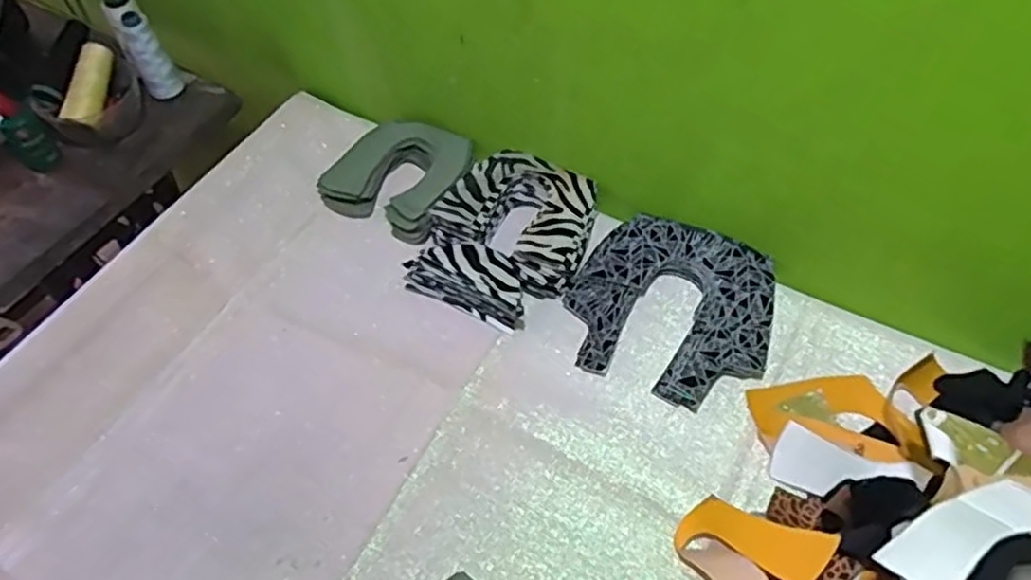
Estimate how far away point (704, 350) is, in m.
0.696
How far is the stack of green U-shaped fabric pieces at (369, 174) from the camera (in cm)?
83.3
